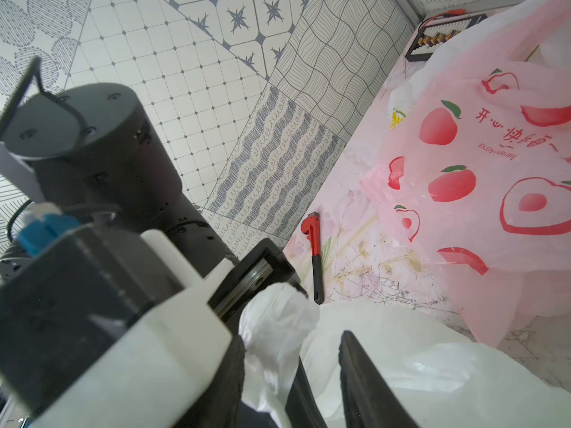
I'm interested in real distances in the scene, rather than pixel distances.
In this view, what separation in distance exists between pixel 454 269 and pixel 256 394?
0.906 ft

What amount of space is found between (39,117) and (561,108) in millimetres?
443

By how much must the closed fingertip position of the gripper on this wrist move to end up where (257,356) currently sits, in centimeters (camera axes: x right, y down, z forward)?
(-1.5, 1.4, 1.8)

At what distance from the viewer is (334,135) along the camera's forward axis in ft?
2.279

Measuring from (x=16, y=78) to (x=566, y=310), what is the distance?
33.70 inches

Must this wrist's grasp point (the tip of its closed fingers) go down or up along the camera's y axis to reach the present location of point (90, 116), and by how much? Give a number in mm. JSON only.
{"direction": "up", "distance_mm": 96}

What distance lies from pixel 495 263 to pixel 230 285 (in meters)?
0.284

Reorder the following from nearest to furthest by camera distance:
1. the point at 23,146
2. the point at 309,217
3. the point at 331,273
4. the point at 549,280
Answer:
the point at 23,146, the point at 549,280, the point at 331,273, the point at 309,217

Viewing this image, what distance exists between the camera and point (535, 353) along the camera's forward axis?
0.872ft

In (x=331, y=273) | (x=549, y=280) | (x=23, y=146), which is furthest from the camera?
(x=331, y=273)

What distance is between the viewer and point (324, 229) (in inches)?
24.31

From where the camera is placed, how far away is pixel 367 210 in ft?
1.723

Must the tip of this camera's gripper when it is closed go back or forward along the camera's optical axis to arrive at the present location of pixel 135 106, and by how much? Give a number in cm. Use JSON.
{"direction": "forward", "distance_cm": 3.3}

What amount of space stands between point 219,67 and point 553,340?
2.204 feet

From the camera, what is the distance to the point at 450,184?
0.311 metres

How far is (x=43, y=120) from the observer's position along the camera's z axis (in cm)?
12.4

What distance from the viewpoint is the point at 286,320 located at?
0.117 m

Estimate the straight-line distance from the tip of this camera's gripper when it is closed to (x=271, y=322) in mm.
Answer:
21

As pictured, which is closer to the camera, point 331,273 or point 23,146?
point 23,146

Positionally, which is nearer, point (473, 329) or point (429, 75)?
point (473, 329)

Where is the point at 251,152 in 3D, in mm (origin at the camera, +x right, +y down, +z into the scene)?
(-89, -154, 636)

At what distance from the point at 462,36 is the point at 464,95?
0.369 feet

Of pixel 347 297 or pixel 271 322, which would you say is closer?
pixel 271 322

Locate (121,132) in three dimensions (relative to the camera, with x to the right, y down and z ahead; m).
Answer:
(-0.080, -0.037, 0.118)

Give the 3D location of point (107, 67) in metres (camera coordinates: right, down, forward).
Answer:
(-0.350, -0.268, 0.469)

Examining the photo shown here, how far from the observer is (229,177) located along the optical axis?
650 millimetres

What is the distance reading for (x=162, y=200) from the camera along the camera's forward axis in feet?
0.484
